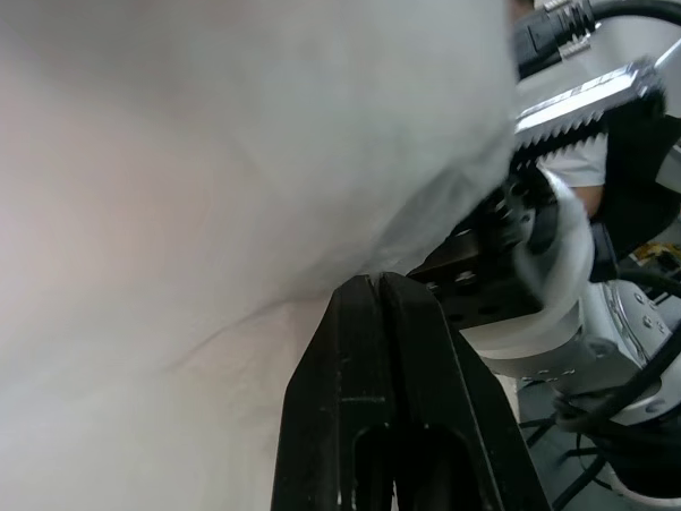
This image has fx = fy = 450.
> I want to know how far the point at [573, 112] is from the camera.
10.7 cm
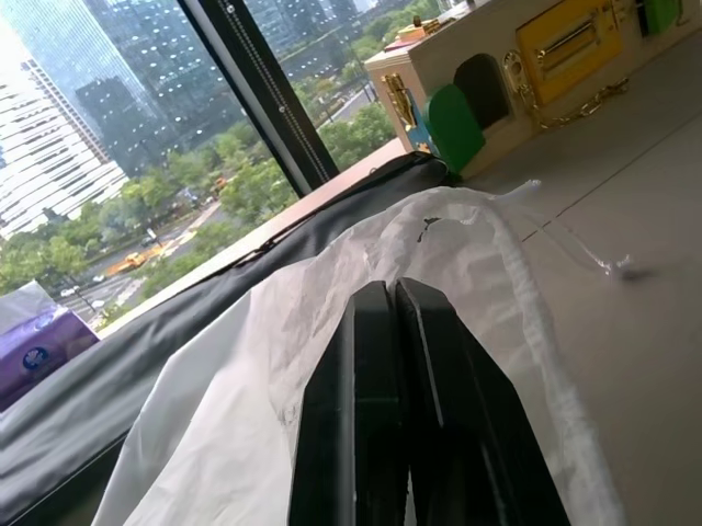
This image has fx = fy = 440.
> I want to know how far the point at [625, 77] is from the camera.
40.4 cm
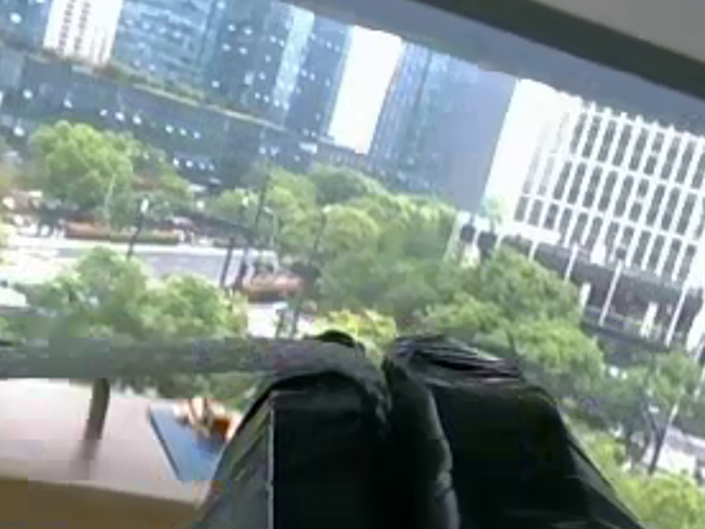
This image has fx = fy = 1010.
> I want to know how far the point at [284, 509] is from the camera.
6.7 cm
